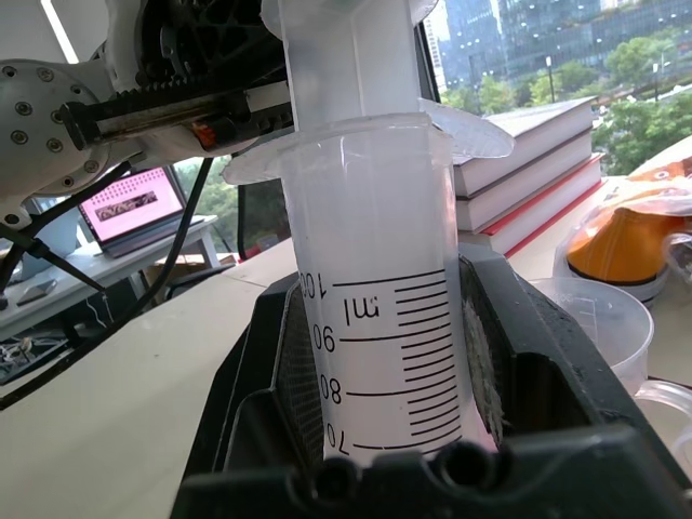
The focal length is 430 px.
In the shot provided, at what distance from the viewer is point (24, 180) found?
0.180 metres

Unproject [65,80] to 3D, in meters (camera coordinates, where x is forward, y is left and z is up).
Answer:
(0.172, 0.112, 0.073)

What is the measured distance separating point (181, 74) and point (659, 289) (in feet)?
1.078

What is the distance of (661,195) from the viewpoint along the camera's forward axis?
0.290 metres

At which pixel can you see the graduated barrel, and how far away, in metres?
(372,315), 0.081 metres

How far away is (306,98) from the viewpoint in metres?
0.088

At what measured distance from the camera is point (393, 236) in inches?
3.18

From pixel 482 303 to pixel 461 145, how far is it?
1.38 inches

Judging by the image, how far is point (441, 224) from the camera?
0.085 metres

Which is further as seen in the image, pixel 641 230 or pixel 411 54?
pixel 641 230

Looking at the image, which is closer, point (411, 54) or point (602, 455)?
point (602, 455)

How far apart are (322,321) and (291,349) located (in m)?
0.011

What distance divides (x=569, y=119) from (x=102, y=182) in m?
0.503

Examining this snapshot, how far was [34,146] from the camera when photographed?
0.175m

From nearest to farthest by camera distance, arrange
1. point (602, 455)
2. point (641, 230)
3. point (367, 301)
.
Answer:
point (602, 455) < point (367, 301) < point (641, 230)

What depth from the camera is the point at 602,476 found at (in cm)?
5.1

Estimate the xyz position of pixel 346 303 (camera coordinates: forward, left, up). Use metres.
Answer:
(0.082, -0.001, -0.009)

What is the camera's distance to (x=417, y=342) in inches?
3.22
